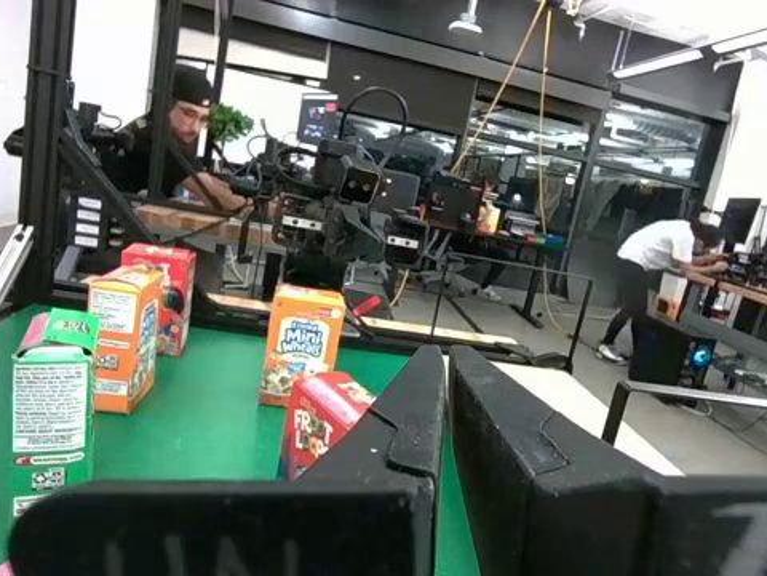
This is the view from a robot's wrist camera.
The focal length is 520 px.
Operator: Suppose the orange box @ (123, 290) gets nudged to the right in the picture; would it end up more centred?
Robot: yes
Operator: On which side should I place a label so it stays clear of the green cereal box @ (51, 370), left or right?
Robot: right
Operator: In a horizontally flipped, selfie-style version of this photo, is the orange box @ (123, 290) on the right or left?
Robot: right
